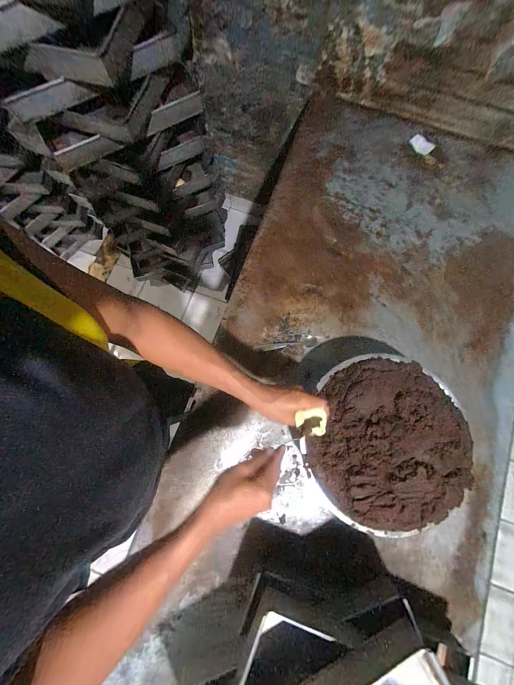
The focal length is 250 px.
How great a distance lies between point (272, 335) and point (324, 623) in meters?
0.59

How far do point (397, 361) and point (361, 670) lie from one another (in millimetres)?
506

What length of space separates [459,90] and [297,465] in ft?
3.64

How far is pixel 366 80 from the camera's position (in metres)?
0.73

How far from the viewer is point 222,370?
1.391ft

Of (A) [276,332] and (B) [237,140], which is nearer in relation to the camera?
(A) [276,332]

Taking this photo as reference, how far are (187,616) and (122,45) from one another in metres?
1.25

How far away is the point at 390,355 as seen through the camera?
53.6 centimetres

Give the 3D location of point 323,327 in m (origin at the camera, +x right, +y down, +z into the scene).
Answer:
(0.183, -0.040, 0.675)

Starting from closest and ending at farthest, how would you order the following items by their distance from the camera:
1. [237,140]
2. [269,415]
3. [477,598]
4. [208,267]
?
[269,415] < [477,598] < [237,140] < [208,267]

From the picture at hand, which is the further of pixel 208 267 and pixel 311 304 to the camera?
pixel 208 267

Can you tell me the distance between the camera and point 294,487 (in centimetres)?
60.8

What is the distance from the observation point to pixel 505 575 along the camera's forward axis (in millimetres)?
1215

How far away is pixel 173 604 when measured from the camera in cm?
55.8

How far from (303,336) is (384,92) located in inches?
30.05

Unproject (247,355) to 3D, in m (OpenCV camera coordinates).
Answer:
(-0.026, 0.033, 0.653)

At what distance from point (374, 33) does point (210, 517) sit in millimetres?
1106

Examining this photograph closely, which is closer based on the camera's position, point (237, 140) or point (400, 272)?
point (400, 272)

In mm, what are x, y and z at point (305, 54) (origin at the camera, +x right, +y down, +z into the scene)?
(142, -846, 726)

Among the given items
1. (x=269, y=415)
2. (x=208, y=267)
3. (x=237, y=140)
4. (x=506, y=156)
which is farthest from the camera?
(x=208, y=267)

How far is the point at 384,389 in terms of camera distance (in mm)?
495

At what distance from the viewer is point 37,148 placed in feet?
2.56

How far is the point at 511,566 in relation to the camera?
1215mm
